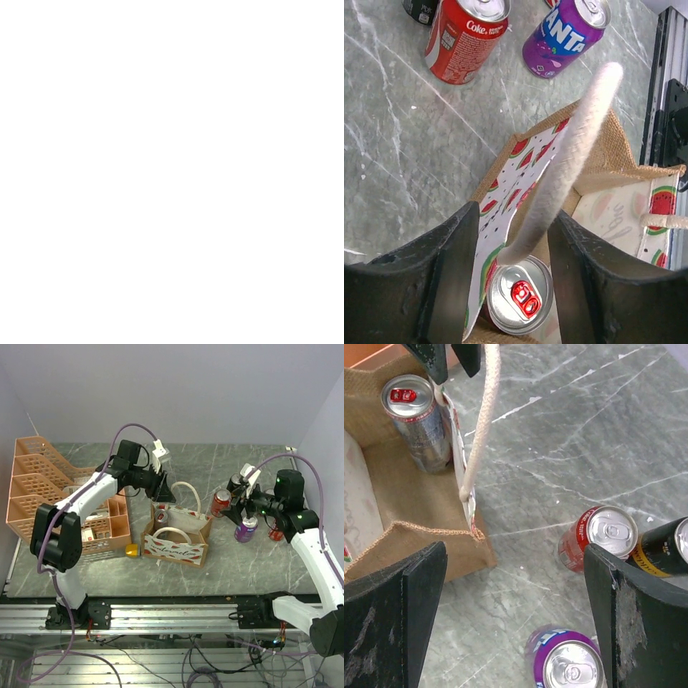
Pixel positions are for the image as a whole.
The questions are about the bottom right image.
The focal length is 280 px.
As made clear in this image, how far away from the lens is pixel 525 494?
1.338 feet

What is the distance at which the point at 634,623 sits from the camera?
0.266 ft

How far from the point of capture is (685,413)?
0.473m

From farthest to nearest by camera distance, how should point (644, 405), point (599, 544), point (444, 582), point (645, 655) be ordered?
point (644, 405) → point (444, 582) → point (599, 544) → point (645, 655)

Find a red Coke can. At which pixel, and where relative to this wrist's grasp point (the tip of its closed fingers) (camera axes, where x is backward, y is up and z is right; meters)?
[603,534], offset (-0.129, -0.002, 0.085)

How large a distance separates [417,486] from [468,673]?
25.0 centimetres

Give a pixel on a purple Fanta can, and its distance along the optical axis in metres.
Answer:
(567, 666), 0.242 metres

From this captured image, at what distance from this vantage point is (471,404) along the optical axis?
444mm

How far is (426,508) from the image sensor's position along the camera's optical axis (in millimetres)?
388

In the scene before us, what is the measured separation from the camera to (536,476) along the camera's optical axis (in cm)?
41.7

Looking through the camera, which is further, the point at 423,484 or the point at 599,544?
the point at 423,484

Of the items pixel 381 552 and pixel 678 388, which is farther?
pixel 678 388

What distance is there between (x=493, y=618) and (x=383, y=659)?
286mm

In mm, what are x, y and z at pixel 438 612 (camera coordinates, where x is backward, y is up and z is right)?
(-354, -120, -96)

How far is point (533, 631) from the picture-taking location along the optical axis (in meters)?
0.355

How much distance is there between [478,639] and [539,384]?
0.399 metres

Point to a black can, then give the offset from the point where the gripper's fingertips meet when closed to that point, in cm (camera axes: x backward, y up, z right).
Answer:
[684,549], offset (-9.9, -1.4, 15.1)

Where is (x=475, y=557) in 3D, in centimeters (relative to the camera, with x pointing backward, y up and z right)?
(-31.5, -4.6, -4.5)

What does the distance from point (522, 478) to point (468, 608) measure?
7.61 inches

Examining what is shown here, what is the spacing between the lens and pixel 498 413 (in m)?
0.443
